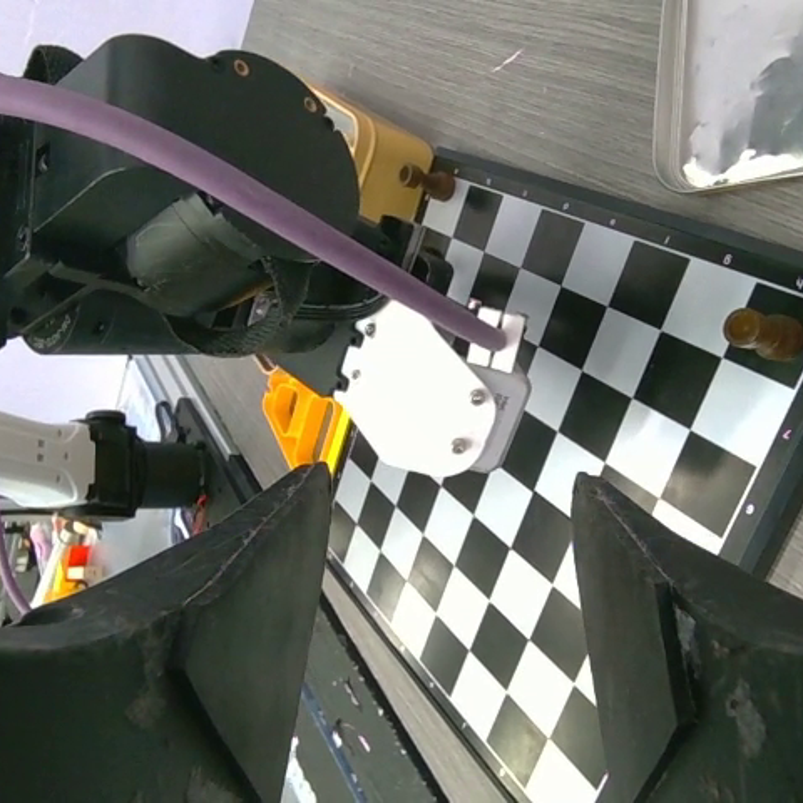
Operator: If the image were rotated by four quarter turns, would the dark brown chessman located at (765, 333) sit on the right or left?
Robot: Right
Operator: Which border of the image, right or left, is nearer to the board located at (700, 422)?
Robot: Right
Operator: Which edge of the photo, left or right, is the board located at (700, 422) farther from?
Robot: Left
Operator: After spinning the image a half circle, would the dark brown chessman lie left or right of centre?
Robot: Left
